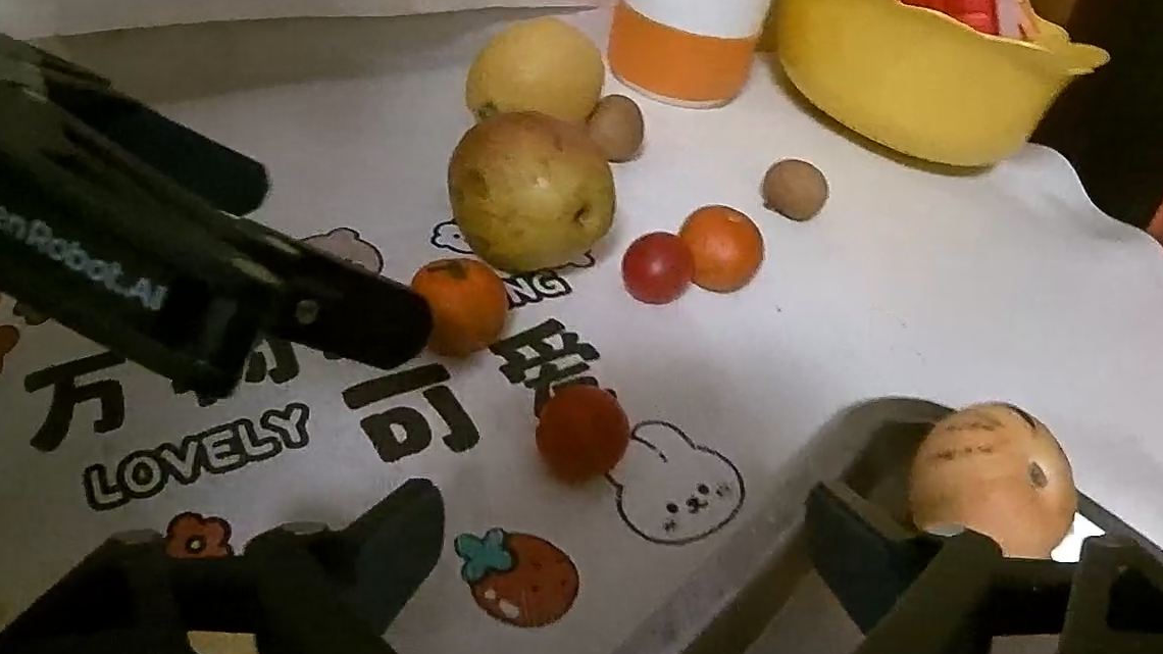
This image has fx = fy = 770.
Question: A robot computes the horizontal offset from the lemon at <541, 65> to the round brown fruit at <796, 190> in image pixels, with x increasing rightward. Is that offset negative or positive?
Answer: positive

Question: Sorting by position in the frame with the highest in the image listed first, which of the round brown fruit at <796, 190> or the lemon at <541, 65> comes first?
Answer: the lemon

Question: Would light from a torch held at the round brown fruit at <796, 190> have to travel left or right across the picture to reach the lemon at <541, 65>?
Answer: left

